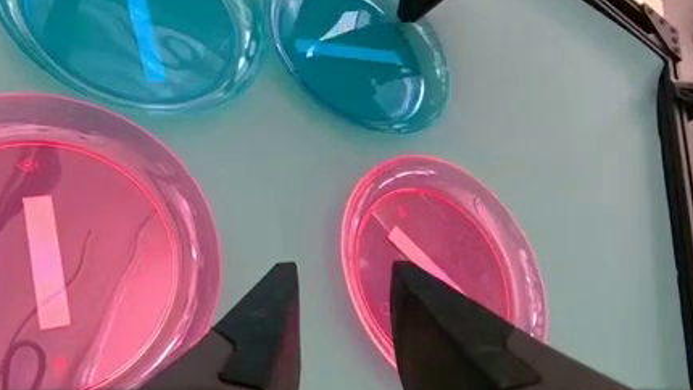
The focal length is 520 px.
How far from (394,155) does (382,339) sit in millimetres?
134

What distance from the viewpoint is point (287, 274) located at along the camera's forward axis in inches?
3.85

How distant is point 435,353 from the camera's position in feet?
0.265

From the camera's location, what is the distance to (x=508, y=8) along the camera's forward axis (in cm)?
55.0

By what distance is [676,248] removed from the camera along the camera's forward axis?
0.504 meters

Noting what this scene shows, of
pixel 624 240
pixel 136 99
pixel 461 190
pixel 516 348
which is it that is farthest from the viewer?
pixel 624 240

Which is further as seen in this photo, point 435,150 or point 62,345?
point 435,150

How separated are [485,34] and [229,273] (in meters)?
0.358

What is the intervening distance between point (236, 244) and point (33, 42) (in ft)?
0.498

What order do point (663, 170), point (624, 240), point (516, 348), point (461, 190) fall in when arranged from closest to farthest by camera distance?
point (516, 348)
point (461, 190)
point (624, 240)
point (663, 170)

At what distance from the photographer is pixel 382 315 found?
30.2cm

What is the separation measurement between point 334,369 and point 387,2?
306mm

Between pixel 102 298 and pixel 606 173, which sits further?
pixel 606 173

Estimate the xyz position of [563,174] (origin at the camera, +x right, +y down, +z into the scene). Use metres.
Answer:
(0.183, -0.017, 0.469)

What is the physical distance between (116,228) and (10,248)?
0.047 meters

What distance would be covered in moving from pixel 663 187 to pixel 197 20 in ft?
1.546

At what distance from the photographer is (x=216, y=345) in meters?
0.068

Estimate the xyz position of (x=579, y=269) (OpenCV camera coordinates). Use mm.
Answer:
(177, 58, 421)

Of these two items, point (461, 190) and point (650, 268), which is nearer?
point (461, 190)

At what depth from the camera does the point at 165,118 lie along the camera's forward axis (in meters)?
0.287

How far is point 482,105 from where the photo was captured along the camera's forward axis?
1.484 ft

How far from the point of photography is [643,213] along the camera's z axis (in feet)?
1.666

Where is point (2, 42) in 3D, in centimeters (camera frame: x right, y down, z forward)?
(-17.9, -8.0, 25.5)
